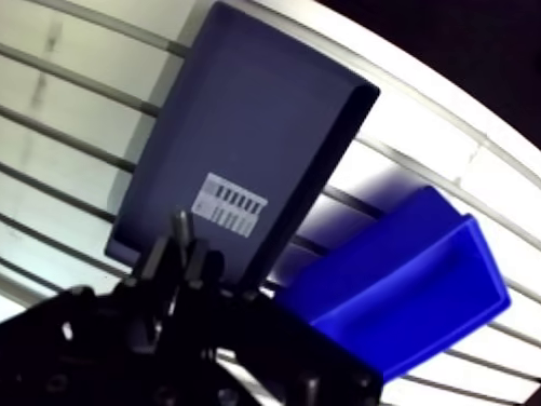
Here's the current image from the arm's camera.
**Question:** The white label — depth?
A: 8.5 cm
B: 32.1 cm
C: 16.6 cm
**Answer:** B

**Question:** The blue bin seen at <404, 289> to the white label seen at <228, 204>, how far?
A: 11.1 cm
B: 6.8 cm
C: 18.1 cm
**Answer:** C

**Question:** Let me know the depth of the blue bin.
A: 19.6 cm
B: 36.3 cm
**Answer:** B

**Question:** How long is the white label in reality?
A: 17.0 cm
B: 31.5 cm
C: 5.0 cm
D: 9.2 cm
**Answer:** C

